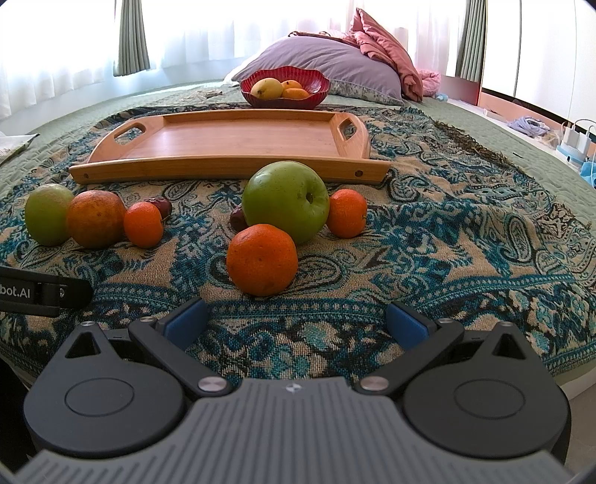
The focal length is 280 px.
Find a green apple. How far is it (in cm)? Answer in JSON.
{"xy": [286, 201], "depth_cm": 16.5}
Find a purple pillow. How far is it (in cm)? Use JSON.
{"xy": [328, 65], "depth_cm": 86.5}
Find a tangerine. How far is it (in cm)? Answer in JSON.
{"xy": [262, 260], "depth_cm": 14.3}
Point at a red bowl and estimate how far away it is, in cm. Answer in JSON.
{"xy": [285, 88], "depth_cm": 60.5}
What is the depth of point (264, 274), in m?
0.14
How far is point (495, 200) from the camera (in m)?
0.27
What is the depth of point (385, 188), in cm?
26.7
